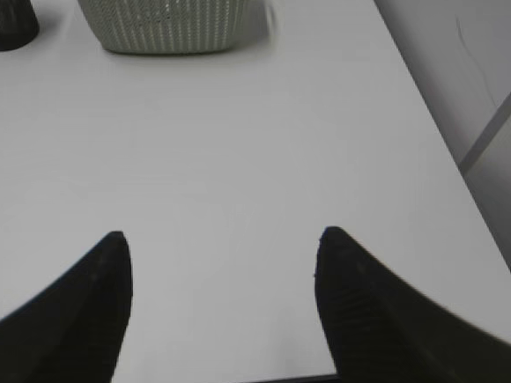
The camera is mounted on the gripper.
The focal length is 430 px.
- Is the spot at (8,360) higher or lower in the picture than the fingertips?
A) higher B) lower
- B
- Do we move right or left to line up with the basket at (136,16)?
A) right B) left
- B
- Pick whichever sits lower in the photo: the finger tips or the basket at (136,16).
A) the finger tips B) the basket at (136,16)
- A
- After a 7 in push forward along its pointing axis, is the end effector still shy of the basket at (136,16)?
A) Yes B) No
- A
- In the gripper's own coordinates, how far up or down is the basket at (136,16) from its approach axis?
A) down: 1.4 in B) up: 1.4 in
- B
